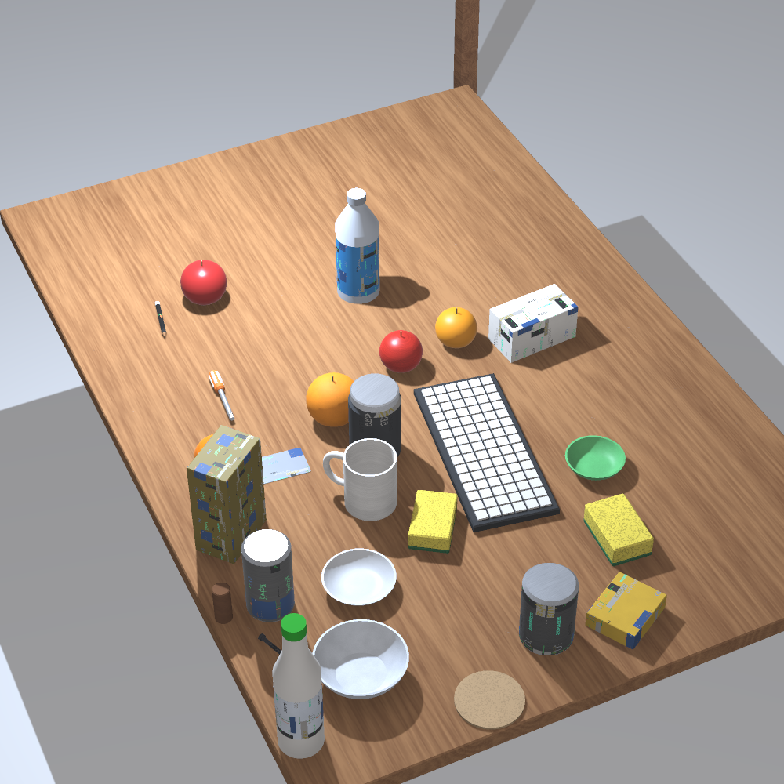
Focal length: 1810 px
1. What's the depth of the can at (x=268, y=575) in this frame? Roughly is fine.
2.4 metres
2. Tell me how far into the scene the screwdriver at (x=220, y=390) sits, measured from the camera. Roughly is fine.
2.8 metres
3. I want to know how far the cylinder at (x=222, y=603) is from the camera. Roughly is fine.
2.4 metres
4. camera to point (x=408, y=700) distance pls
Roughly is fine.
2.4 metres
5. How far do you reckon the screwdriver at (x=220, y=390) is from point (x=243, y=525)? Roughly is fine.
0.3 metres
6. Looking at this photo, what's the depth of the jar at (x=375, y=410)? Roughly is fine.
2.6 metres
7. i need the depth for point (x=243, y=525)
Roughly is fine.
2.5 metres
8. quick check: point (x=474, y=686) or point (x=187, y=310) closer to cam?
point (x=474, y=686)
